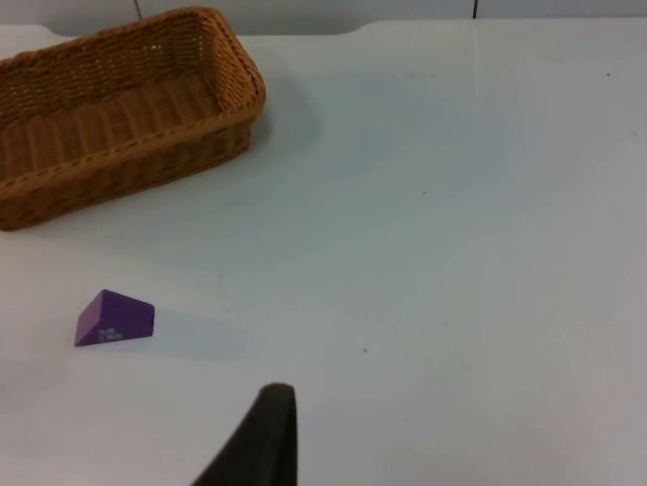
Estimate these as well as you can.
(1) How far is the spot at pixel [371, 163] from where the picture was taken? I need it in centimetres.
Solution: 56.2 cm
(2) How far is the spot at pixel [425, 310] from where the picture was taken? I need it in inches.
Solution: 17.8 in
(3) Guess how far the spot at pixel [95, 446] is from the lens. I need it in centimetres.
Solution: 39.8 cm
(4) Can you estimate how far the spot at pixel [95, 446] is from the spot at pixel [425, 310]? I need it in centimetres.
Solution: 24.1 cm
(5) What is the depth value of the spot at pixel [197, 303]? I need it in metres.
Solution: 0.468 m
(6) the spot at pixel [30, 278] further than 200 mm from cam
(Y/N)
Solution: Y
